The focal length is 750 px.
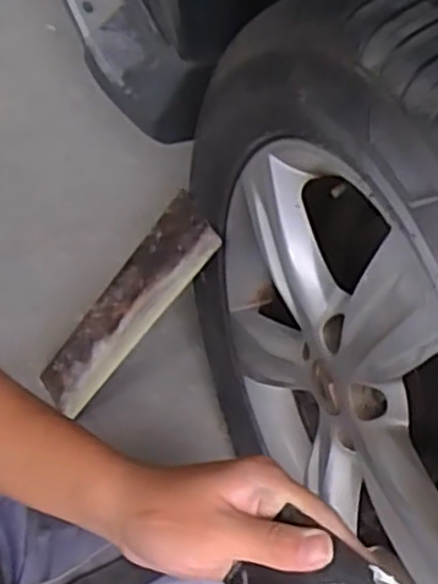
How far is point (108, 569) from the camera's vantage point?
62.2 centimetres

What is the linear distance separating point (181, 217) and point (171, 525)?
540 mm

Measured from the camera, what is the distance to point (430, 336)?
52.0 centimetres

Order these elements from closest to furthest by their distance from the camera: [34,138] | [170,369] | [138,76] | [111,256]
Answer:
[138,76] < [170,369] < [111,256] < [34,138]

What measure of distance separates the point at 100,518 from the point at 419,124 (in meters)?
0.295

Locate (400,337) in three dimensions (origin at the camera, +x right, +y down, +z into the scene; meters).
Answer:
(0.131, 0.034, 0.549)

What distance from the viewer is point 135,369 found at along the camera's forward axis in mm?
1046

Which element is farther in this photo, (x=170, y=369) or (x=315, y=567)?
(x=170, y=369)

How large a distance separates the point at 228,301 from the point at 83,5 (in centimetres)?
45.7

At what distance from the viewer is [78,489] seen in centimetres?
40.5

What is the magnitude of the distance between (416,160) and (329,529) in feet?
0.745

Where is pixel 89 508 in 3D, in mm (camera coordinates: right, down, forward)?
(-71, 120, 402)

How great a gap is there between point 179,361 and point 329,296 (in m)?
0.402

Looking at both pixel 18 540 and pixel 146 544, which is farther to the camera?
pixel 18 540

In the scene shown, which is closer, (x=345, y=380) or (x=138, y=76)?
(x=345, y=380)

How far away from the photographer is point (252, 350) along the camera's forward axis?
85.0cm

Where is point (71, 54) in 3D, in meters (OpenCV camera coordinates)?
(-0.275, -0.438, 1.408)

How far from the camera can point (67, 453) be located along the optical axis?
0.416 metres

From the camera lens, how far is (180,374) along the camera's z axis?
3.418 feet

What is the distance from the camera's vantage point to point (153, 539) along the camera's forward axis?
1.225ft

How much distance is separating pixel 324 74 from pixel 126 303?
0.463 m

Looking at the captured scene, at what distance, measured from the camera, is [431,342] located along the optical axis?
525 mm

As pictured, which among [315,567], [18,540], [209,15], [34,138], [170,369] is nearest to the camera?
[315,567]
